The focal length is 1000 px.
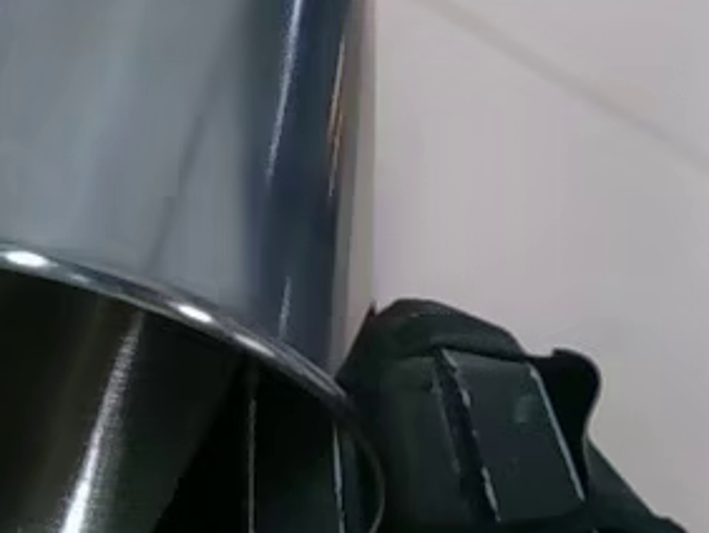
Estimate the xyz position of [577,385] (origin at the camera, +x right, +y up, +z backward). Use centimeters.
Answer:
(1.6, -0.9, -7.5)

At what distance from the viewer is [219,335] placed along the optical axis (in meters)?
0.067

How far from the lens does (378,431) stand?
2.83 inches

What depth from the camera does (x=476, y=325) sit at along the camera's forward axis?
8.2 cm

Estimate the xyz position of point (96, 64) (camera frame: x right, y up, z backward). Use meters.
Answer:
(-0.021, 0.016, -0.078)

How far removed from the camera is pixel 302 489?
0.065 m

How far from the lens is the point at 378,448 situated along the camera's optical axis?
0.071 m

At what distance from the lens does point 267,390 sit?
0.072 m

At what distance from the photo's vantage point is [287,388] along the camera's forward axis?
2.86 inches

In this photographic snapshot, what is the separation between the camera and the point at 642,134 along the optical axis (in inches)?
11.21

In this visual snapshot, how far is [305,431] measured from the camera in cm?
6.9
